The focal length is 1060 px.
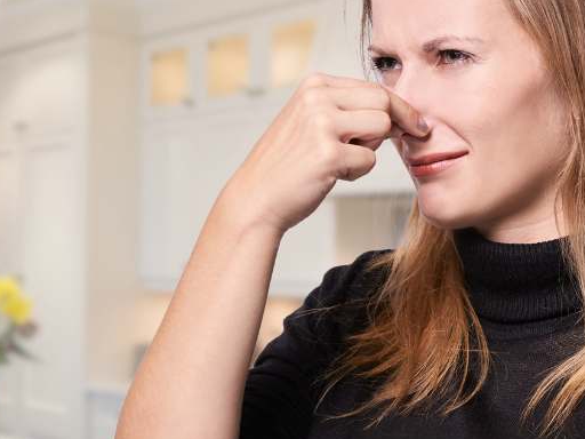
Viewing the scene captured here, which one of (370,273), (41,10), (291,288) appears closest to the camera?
(370,273)

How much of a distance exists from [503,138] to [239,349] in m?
0.24

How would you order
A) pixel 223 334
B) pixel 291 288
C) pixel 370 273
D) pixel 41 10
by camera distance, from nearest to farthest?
pixel 223 334
pixel 370 273
pixel 291 288
pixel 41 10

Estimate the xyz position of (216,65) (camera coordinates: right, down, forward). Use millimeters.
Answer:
(-323, -666, 4742)

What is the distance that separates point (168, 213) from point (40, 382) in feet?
3.44

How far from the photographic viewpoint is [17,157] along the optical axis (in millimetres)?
5418

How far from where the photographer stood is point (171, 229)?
4.87m

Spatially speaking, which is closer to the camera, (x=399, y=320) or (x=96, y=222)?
(x=399, y=320)

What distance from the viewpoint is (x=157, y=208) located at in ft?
16.3

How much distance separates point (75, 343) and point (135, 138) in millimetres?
978

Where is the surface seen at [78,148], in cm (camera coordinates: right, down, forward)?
(-96, -32, 498)

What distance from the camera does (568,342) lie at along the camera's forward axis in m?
0.79

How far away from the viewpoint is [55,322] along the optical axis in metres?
5.09

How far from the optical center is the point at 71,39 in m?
5.07

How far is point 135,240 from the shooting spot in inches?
201

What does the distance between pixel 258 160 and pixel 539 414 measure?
278 mm

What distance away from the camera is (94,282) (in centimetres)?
492

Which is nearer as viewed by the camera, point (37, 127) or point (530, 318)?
point (530, 318)

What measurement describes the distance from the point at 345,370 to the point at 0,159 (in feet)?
16.2

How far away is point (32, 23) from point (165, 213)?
118 centimetres

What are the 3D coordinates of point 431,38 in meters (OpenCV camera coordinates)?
(0.10, -0.13, 0.76)

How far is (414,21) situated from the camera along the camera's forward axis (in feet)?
2.53

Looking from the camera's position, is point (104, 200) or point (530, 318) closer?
point (530, 318)
